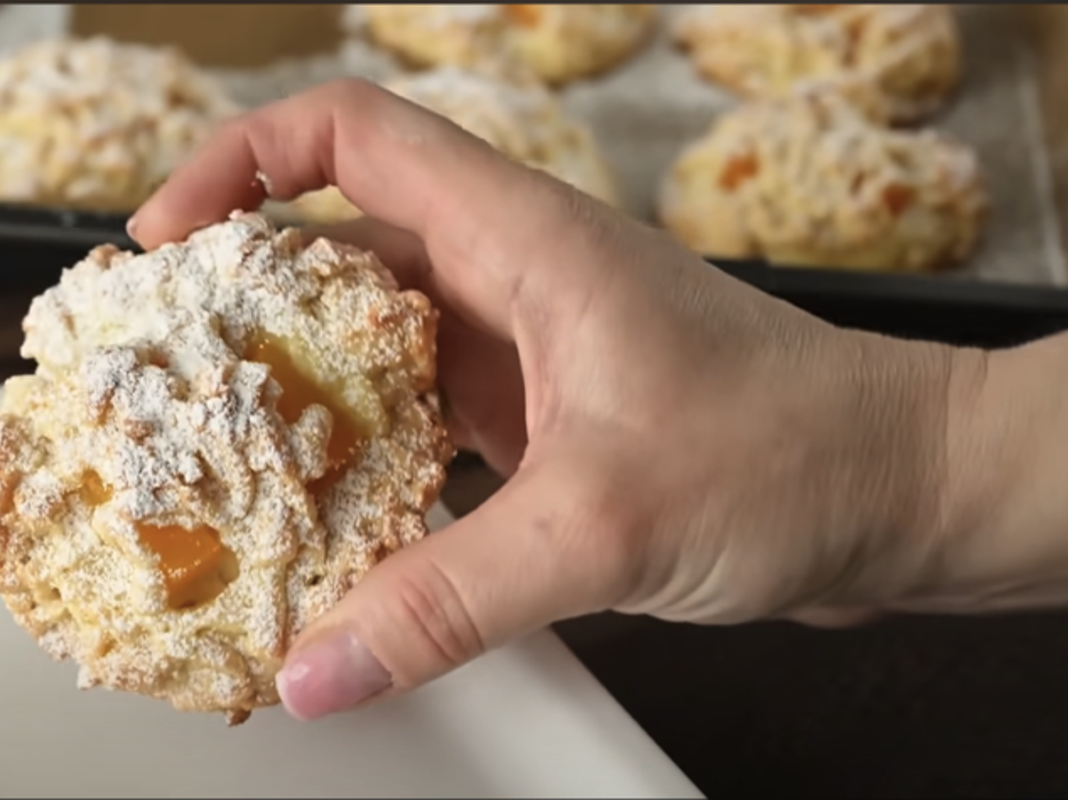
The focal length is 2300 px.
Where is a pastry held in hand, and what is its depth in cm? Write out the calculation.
Pixel: (206, 456)
Opposite edges: (39, 643), (378, 264)
Span in the image = √((378 - 39)² + (643 - 264)²) = 508 px
Physical span ≈ 8.0 cm
Depth = focal length · physical span / span in the image = 2300 · 8.0 / 508 = 36.2 cm
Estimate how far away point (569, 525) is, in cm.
33.6
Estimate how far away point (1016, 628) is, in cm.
39.4
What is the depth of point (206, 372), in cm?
35.8
